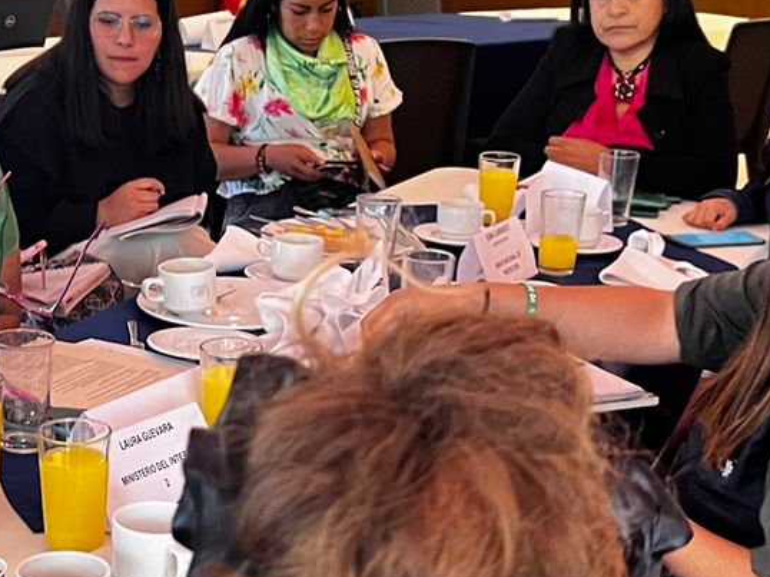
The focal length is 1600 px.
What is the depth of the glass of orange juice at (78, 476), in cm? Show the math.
Opposite edges: (74, 416), (74, 551)
Physical size: about 13.6 cm
Size in pixels = 551 - 416 = 135 px
Depth = focal length * physical size / size in pixels = 1600 * 13.6 / 135 = 161.2 cm
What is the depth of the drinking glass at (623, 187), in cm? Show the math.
Opposite edges: (626, 148), (618, 224)
Physical size: about 14.5 cm
Size in pixels = sqrt((626 - 618)^2 + (224 - 148)^2) = 76 px
Depth = focal length * physical size / size in pixels = 1600 * 14.5 / 76 = 305.3 cm
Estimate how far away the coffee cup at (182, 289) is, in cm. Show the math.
Opposite edges: (185, 257), (185, 321)
Physical size: about 9.5 cm
Size in pixels = 321 - 257 = 64 px
Depth = focal length * physical size / size in pixels = 1600 * 9.5 / 64 = 237.5 cm
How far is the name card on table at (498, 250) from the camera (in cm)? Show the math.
Opposite edges: (460, 259), (535, 258)
Physical size: about 12.7 cm
Size in pixels = sqrt((535 - 460)^2 + (259 - 258)^2) = 75 px
Depth = focal length * physical size / size in pixels = 1600 * 12.7 / 75 = 270.9 cm
